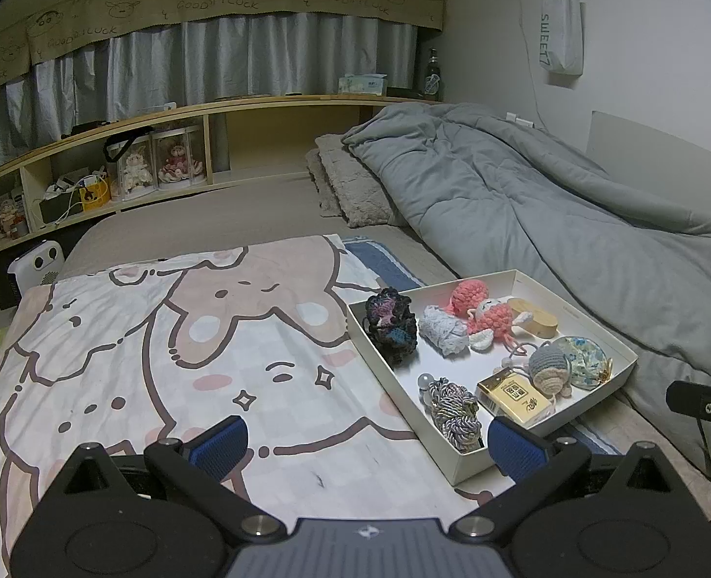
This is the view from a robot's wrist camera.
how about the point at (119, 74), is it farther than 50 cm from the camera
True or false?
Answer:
true
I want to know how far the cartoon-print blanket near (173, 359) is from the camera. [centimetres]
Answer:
approx. 43.4 cm
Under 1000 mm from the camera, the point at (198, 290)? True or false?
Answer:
true
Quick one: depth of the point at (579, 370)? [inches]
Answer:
approx. 15.0 in
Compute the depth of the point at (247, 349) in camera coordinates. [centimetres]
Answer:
approx. 46.4 cm
